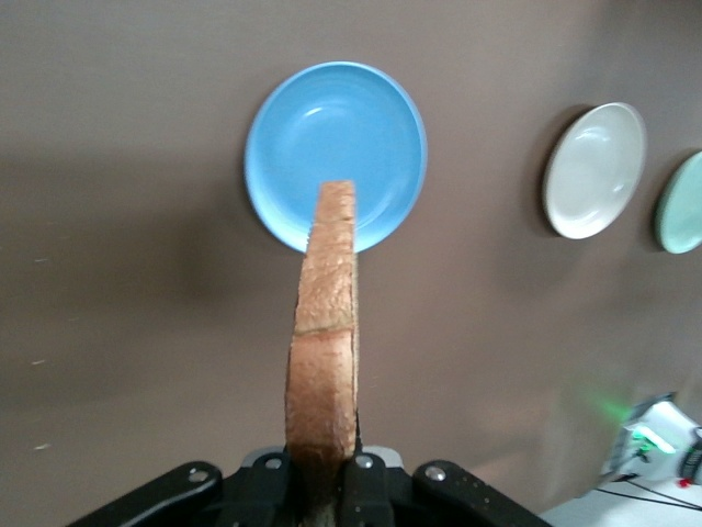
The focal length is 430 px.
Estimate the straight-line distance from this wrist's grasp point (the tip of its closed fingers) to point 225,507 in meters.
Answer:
0.075

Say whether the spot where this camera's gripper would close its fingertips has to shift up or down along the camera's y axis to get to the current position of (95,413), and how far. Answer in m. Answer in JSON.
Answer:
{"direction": "down", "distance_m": 0.091}

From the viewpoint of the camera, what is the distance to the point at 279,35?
39.1cm

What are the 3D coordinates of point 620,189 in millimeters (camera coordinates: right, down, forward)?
(417, -124, 663)

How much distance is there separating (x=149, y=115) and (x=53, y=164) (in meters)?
0.088

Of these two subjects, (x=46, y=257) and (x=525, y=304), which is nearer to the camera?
(x=46, y=257)

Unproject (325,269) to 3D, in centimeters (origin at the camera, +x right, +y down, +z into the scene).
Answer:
(-1.0, 0.0, 14.4)

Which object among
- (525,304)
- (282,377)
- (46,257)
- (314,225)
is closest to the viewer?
(314,225)

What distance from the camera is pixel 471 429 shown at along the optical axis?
2.487 feet

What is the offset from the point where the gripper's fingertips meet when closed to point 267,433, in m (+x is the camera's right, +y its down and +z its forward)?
(-0.105, 0.155, 0.393)

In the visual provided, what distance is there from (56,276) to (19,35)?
194 mm

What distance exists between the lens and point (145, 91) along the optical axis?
36.2 cm

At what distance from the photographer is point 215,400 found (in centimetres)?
50.5

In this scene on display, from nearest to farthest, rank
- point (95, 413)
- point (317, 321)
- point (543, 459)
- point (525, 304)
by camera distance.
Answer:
point (317, 321) < point (95, 413) < point (525, 304) < point (543, 459)

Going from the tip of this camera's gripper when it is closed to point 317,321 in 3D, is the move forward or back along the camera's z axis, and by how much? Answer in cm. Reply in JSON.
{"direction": "back", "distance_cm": 3.9}

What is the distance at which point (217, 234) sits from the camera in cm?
43.4

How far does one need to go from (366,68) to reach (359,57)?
2.8 cm

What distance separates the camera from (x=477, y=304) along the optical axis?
0.644 m

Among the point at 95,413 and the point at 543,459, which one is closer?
the point at 95,413

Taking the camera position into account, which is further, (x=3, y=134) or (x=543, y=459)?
(x=543, y=459)

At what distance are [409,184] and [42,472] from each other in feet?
1.646

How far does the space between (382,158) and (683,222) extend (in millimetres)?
677

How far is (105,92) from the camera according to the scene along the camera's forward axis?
0.350 metres

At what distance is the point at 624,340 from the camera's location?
0.883 metres

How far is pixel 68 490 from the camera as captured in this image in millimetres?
465

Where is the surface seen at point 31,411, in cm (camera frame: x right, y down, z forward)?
(-32.0, 14.1, 41.7)

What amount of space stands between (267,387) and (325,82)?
359 mm
